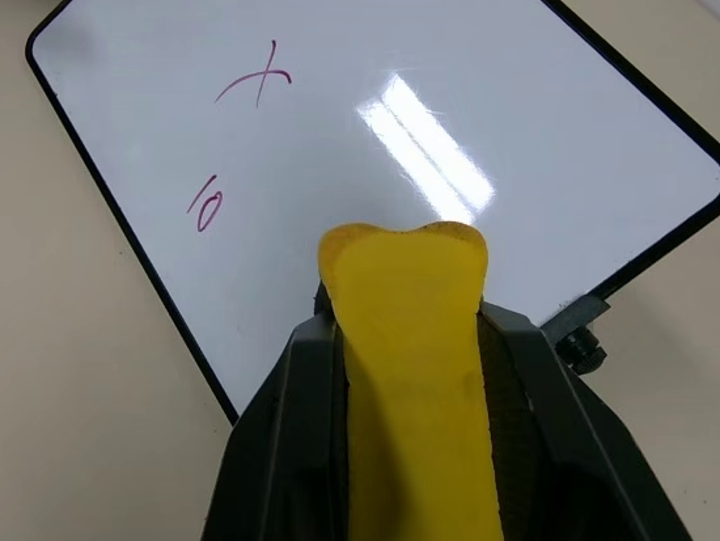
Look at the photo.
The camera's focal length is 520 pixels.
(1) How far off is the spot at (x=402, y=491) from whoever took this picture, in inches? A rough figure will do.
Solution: 3 inches.
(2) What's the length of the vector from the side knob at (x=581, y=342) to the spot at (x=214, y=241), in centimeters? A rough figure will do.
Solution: 15 centimeters.
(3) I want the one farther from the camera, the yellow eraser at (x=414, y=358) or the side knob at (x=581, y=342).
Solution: The side knob.
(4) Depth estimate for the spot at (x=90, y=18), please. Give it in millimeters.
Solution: 257 millimeters.
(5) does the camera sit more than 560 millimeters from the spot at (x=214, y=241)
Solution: No.
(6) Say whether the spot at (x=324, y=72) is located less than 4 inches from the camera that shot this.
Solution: No.
